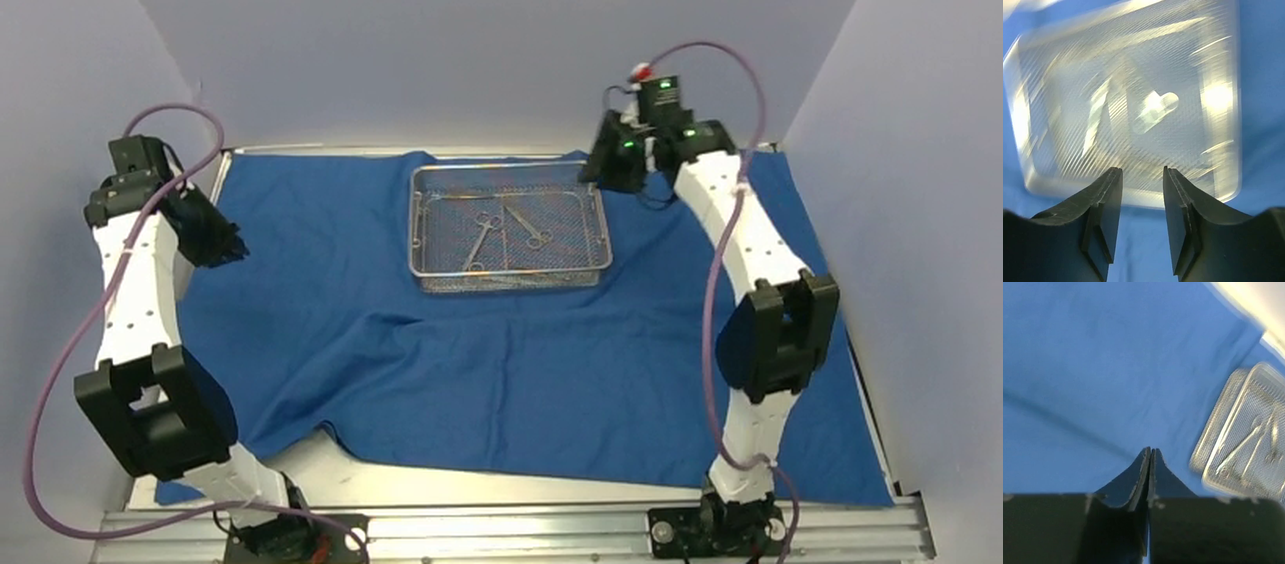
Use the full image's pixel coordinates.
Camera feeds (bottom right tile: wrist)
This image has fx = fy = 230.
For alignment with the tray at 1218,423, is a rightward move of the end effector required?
yes
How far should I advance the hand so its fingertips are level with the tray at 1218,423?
20.1 cm
